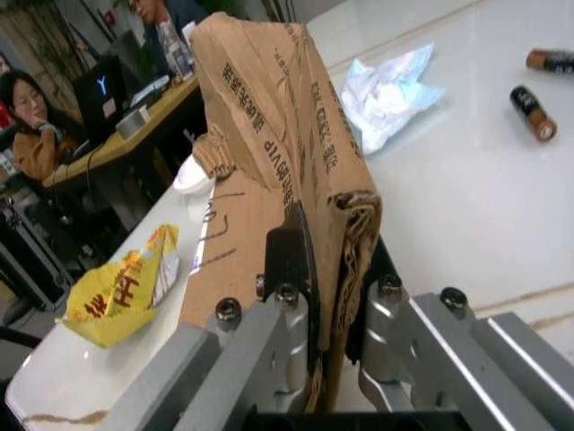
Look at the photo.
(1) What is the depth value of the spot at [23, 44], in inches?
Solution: 96.5 in
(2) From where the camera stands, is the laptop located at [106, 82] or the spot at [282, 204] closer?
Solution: the spot at [282, 204]
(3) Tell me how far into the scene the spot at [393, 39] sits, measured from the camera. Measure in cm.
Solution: 37.0 cm
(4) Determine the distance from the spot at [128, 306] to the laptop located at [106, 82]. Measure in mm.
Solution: 1627 mm
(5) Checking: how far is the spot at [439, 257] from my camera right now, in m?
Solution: 0.147 m
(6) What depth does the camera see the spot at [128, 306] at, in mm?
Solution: 218 mm
